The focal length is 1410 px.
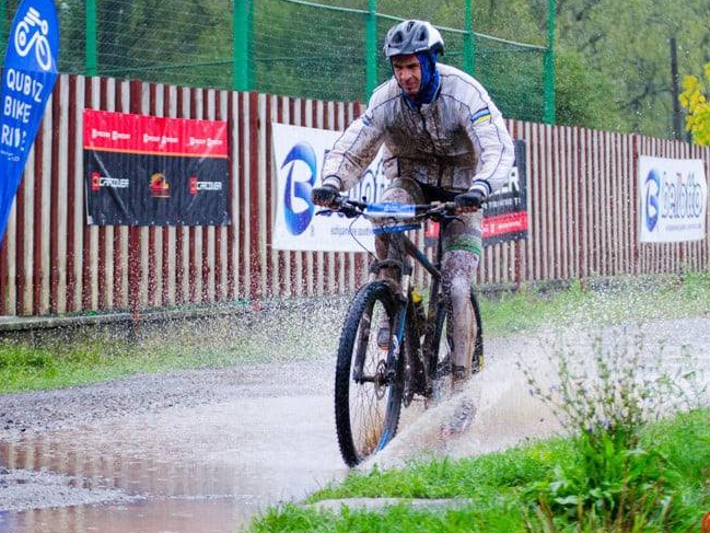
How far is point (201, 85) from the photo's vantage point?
57.3ft

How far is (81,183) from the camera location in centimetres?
1264

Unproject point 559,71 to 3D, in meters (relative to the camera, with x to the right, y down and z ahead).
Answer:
(5.55, -5.28, 38.08)

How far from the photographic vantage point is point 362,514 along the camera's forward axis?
193 inches

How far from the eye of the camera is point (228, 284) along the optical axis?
1427 centimetres

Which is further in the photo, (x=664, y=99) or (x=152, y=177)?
(x=664, y=99)

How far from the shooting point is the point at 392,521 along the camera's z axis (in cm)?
481

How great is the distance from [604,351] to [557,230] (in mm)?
9173

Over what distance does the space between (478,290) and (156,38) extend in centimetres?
518

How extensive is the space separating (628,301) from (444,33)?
4.99 m

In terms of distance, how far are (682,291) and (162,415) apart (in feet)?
48.6

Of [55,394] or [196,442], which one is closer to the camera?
[196,442]

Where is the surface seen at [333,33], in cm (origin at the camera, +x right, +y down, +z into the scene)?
(-27, -288, 1735)

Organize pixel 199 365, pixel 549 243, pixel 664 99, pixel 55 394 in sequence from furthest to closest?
pixel 664 99, pixel 549 243, pixel 199 365, pixel 55 394

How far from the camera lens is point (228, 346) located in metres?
13.4

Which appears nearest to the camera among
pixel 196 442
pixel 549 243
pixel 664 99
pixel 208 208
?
pixel 196 442

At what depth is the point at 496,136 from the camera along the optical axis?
7338 millimetres

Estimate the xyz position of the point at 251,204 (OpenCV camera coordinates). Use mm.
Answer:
(-1079, -648, 14604)

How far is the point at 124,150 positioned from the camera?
42.9ft

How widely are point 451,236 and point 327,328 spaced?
305 inches

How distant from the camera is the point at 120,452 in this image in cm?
743

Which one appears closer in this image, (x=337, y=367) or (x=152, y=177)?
(x=337, y=367)

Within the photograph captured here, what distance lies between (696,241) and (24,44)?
15876mm
